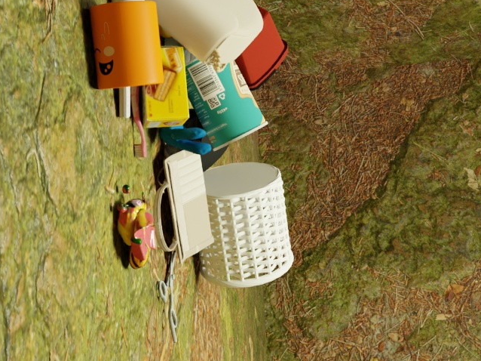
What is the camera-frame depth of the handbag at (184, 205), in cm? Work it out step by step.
Edges: (173, 154), (189, 257)
Physical span across the line of sight ≈ 16.4 cm
Span in pixels = sqrt((189 - 173)^2 + (257 - 154)^2) = 104 px
Focal length ≈ 690 px
Depth = focal length * physical span / span in pixels = 690 * 16.4 / 104 = 108.8 cm
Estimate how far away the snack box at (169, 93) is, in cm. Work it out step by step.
Edges: (163, 47), (166, 127)
Physical span across the line of sight ≈ 11.5 cm
Span in pixels = sqrt((166 - 163)^2 + (127 - 47)^2) = 80 px
Depth = focal length * physical span / span in pixels = 690 * 11.5 / 80 = 99.2 cm
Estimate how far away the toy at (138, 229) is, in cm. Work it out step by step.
Edges: (120, 204), (142, 266)
Physical span across the line of sight ≈ 8.2 cm
Span in pixels = sqrt((142 - 120)^2 + (266 - 204)^2) = 66 px
Depth = focal length * physical span / span in pixels = 690 * 8.2 / 66 = 85.7 cm
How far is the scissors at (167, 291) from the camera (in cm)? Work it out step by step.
Edges: (170, 251), (173, 342)
Physical span across the line of sight ≈ 14.2 cm
Span in pixels = sqrt((173 - 170)^2 + (342 - 251)^2) = 91 px
Depth = focal length * physical span / span in pixels = 690 * 14.2 / 91 = 107.7 cm
